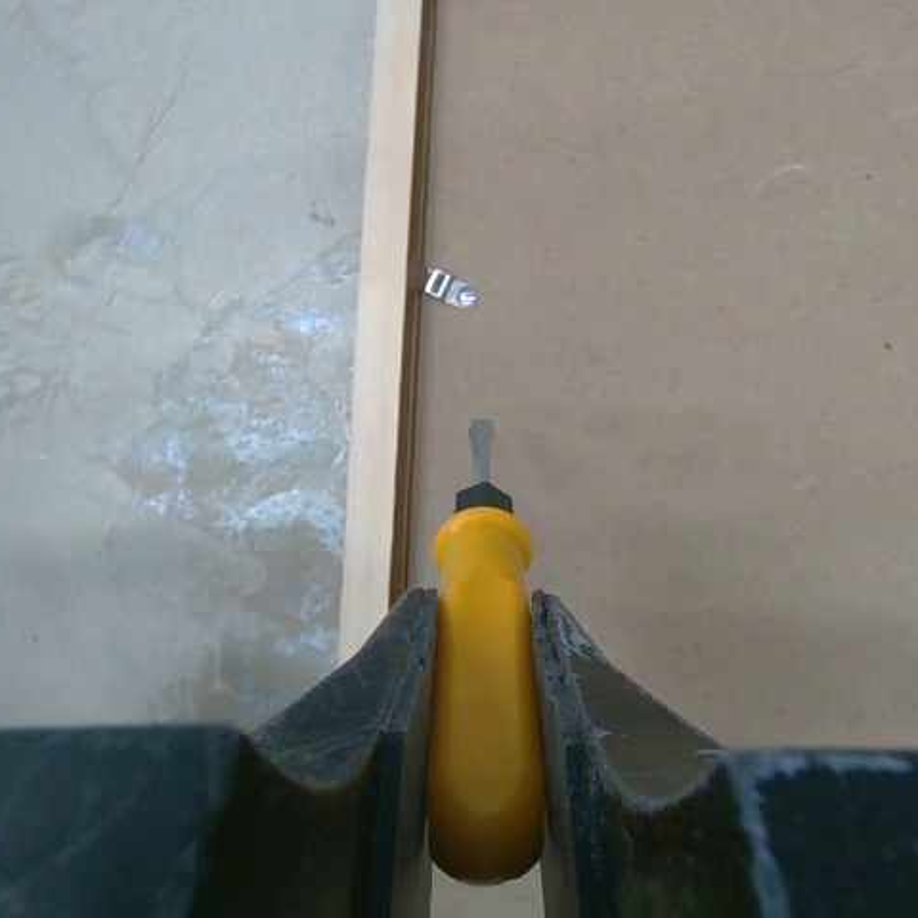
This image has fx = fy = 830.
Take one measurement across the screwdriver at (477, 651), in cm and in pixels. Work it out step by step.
True size ≈ 1.3 cm
Opposite edges: (437, 651), (530, 651)
Apparent size = 530 - 437 = 93 px
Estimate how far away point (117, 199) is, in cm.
29.1
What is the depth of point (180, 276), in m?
0.279
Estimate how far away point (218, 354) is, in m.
0.271
